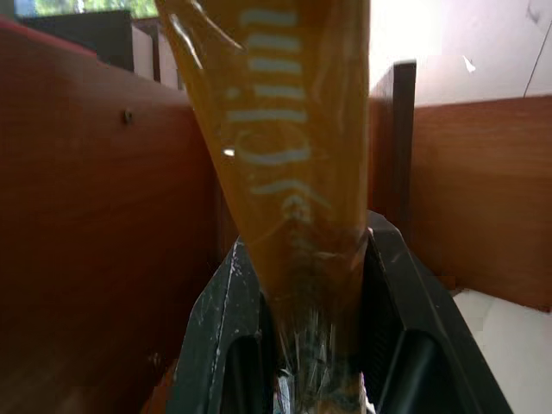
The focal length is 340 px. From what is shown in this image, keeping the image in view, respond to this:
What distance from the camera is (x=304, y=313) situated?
6.5 centimetres

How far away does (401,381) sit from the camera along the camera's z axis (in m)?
0.061

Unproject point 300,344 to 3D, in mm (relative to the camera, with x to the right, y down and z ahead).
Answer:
(5, 27, 67)

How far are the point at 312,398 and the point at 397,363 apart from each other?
0.022 m

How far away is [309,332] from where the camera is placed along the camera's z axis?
0.066 metres

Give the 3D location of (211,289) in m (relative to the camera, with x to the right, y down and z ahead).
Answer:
(-0.013, 0.016, 0.069)

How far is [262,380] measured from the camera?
6.3 cm

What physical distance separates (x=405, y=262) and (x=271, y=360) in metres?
0.033

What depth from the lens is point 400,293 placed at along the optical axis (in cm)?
6.2

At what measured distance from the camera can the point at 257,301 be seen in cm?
6.3

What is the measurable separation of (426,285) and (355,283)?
0.013 meters

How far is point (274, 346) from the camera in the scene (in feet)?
0.216

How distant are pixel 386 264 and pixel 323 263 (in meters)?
0.015

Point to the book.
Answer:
(285, 155)

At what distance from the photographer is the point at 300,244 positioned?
6.1 centimetres
